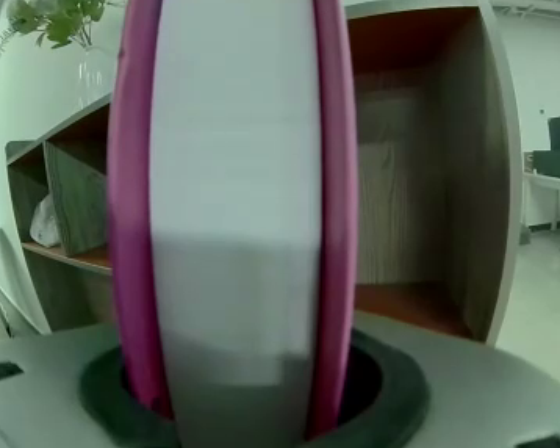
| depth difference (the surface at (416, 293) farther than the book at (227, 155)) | 21.9 centimetres |
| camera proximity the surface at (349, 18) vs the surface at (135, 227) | the surface at (135, 227) |
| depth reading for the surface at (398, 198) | 27.0 centimetres |
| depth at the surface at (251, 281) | 6.1 centimetres |
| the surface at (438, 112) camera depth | 22.5 centimetres |
